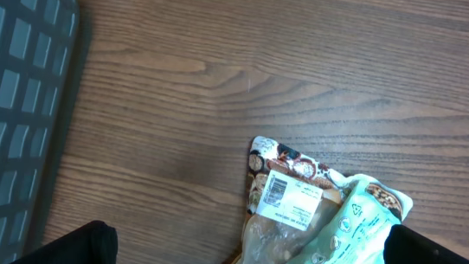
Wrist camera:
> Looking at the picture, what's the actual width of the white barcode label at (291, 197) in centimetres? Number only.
4.8
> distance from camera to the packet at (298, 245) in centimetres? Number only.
23.5
